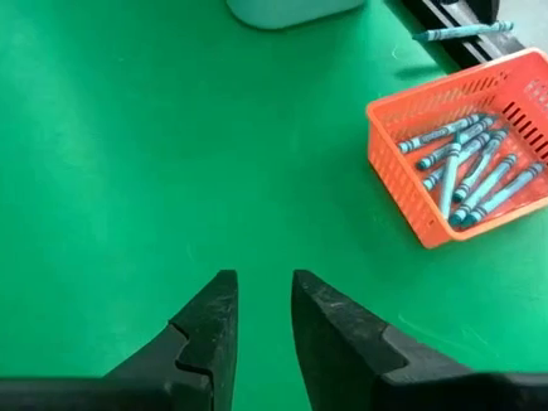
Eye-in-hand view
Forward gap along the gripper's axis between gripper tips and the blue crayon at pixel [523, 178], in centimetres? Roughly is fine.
21 cm.
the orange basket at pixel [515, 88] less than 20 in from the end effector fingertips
Yes.
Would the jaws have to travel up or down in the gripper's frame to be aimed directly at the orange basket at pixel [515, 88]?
Up.
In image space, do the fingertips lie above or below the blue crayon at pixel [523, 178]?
Below.
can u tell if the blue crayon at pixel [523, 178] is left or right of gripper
Right.
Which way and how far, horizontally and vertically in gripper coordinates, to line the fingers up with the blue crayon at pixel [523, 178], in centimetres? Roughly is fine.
21 cm to the right, 2 cm down.
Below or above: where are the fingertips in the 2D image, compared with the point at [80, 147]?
Below.
